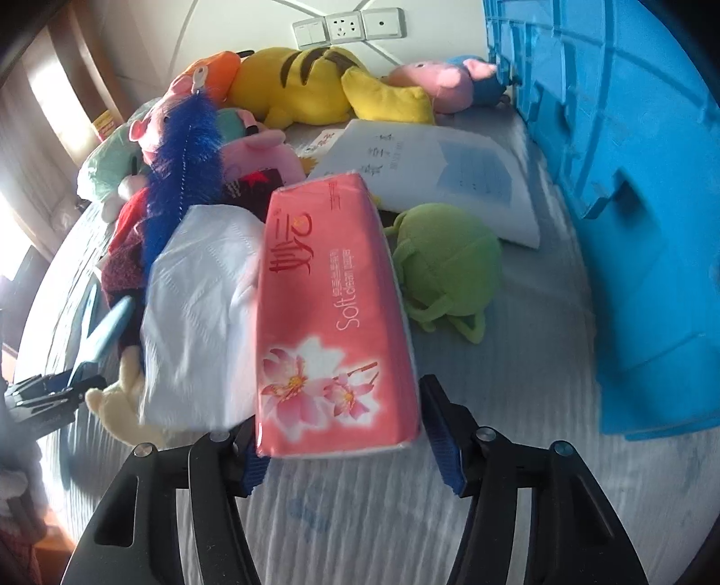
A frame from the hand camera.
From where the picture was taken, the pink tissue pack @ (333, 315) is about 8.5 centimetres away.
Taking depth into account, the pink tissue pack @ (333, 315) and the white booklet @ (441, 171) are 19.4 centimetres apart.
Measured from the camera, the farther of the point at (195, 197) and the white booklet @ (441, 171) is the white booklet @ (441, 171).
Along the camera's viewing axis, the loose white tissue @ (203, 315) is 8.2 centimetres out.
